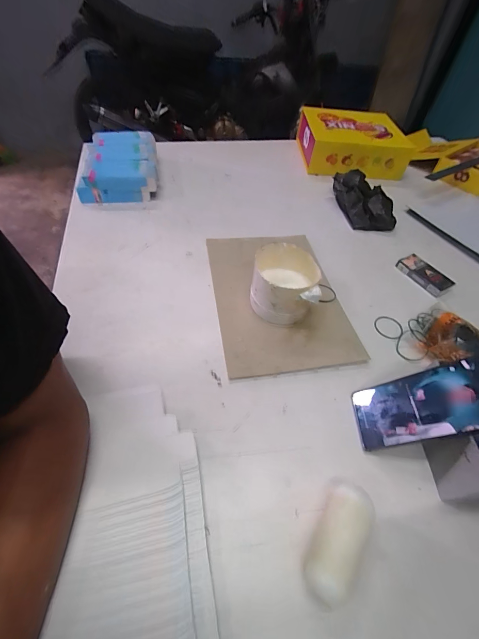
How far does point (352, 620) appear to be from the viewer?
26.1cm

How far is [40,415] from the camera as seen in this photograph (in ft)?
0.869

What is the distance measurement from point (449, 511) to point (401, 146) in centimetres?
81.1

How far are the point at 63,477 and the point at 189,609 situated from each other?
6.15 inches

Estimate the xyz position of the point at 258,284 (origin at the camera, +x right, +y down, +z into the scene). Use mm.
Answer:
(28, -52, 432)

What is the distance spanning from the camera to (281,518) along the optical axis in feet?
0.999

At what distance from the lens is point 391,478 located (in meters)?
0.338

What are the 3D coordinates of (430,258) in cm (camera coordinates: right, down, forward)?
(39.0, -12.5, 59.6)

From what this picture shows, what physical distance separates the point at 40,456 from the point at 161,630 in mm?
174

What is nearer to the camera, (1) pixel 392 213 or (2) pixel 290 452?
(2) pixel 290 452

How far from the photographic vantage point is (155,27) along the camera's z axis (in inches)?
61.19

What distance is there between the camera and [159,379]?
398 millimetres

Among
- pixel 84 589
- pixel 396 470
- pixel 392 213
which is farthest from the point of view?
pixel 392 213

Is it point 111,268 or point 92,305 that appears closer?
point 92,305

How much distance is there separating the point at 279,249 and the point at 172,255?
0.220 m

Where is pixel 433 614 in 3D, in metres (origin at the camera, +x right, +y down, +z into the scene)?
(0.178, 0.270, 0.267)

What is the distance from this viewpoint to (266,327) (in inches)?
18.24

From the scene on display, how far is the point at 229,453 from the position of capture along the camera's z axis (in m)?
0.346

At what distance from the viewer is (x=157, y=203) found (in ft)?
2.212

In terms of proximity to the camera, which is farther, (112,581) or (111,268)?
(111,268)

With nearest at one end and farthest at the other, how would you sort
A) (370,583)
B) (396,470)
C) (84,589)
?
(84,589) < (370,583) < (396,470)

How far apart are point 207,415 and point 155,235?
1.295 ft

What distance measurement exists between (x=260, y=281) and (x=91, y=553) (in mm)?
352
